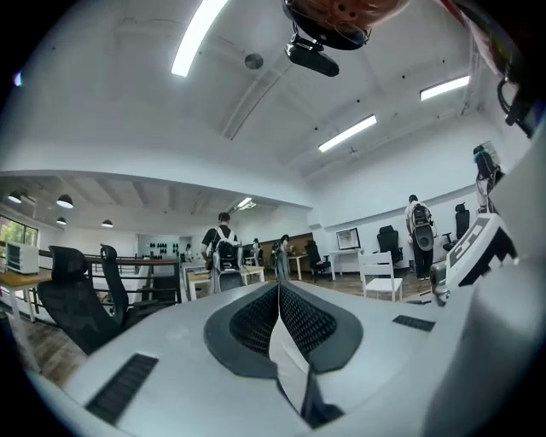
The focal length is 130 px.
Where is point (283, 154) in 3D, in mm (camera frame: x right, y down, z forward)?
(221, -1635, 3119)

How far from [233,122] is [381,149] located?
11.013 ft

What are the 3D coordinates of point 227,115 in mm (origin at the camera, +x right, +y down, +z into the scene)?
(-870, -1872, 1901)

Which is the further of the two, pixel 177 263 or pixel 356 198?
pixel 356 198

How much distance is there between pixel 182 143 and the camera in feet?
5.38

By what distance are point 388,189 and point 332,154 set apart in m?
1.61

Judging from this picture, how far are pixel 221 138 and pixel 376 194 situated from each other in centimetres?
355.4

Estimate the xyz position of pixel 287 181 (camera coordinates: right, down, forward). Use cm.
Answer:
(30.1, -92.7, 315.6)

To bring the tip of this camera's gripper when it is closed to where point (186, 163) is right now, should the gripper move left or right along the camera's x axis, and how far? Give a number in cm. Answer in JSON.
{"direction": "left", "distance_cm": 136.5}

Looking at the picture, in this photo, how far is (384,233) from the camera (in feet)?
7.76

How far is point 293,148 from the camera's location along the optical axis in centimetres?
292.8

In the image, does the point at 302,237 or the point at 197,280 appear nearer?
the point at 197,280

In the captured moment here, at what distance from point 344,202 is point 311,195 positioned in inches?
39.26

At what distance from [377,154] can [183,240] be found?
6.80m

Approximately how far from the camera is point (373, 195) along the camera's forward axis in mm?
2579

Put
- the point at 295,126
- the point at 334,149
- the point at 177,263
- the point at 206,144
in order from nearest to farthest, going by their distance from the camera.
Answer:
the point at 177,263
the point at 206,144
the point at 295,126
the point at 334,149

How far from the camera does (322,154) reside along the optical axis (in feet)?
9.77

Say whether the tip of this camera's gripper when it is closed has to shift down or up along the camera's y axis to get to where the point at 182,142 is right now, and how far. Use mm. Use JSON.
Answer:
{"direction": "up", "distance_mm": 1288}

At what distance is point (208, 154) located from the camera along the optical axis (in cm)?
192.7

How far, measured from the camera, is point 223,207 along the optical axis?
5.42m

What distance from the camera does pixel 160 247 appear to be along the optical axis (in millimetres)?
4054

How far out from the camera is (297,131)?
240.3 cm

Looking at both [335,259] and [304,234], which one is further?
[304,234]

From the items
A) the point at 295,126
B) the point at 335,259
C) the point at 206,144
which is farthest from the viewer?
the point at 335,259

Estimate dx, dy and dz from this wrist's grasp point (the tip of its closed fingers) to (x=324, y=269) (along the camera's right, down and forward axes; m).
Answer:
(1.352, 1.355, 3.165)

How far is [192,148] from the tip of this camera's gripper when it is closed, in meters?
2.43

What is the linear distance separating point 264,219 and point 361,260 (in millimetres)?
4596
